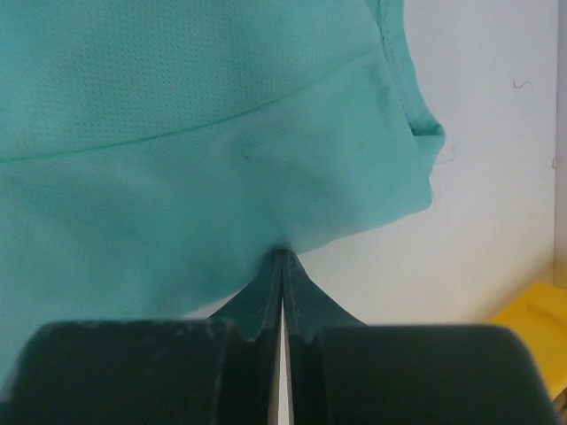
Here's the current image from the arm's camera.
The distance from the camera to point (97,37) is 3.8 in.
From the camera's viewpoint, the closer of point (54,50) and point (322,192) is point (54,50).
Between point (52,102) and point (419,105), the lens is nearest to point (52,102).
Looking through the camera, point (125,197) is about 4.6 in away.
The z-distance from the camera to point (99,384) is 1.2 in.
